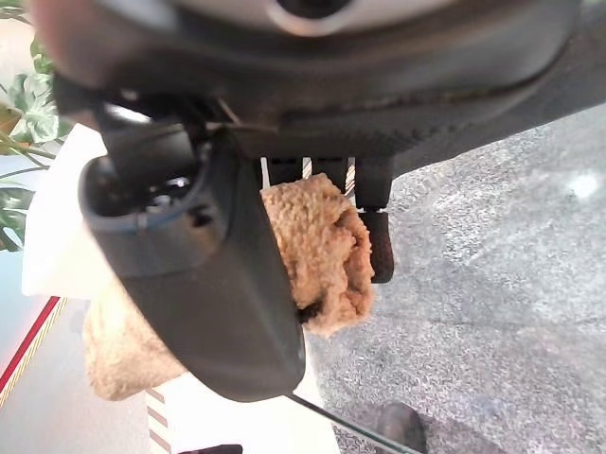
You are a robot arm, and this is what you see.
Could you work out the distance between the spot at <446, 375> and the spot at <418, 280> in inches? No need to be exact.
6 inches

Compare the spot at <562, 207> with the spot at <162, 144>: which one is closer to the camera?
the spot at <162, 144>

Which is more close to camera, the spot at <355, 398> or the spot at <566, 279>?
the spot at <566, 279>

Checking: how far is the spot at <223, 348> from my camera right now in inches? No need to be exact.
3 inches

